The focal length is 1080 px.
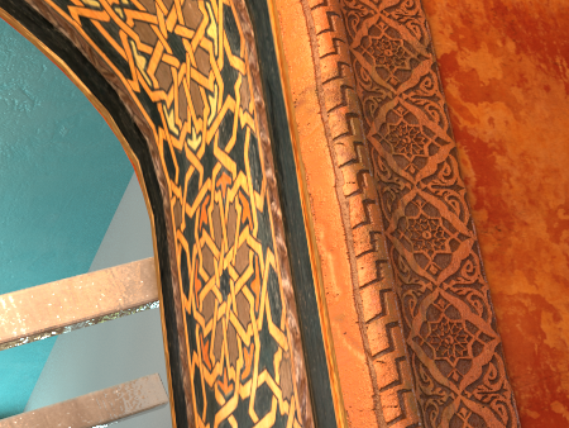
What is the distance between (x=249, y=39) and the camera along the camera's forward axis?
2529mm

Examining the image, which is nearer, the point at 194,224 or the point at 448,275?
the point at 448,275

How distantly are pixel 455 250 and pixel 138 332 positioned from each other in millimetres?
3868

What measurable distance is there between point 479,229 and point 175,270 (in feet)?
3.55

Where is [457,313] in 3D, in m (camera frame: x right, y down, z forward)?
(0.35, 0.20, 2.12)

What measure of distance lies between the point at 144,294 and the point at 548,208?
141 centimetres

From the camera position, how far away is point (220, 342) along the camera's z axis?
2.67 meters

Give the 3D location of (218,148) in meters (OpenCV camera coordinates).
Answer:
(-0.16, -0.16, 2.73)

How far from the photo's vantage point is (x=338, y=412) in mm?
2006

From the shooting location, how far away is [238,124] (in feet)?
8.50

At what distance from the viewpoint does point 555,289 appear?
2250 mm

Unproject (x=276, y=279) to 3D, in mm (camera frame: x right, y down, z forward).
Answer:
(-12, 141, 2328)

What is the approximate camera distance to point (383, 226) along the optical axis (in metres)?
2.13

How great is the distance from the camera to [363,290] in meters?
2.00

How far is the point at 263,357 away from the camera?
7.82ft

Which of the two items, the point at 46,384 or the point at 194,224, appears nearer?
the point at 194,224

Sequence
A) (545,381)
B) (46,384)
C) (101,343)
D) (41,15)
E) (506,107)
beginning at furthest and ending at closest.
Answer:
1. (46,384)
2. (101,343)
3. (41,15)
4. (506,107)
5. (545,381)

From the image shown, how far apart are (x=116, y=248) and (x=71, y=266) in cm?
75

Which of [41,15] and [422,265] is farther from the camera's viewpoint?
[41,15]

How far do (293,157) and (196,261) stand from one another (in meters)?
0.71

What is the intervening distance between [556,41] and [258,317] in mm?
986

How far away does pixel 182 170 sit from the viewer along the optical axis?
3.01 meters

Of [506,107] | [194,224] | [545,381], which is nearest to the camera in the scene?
[545,381]
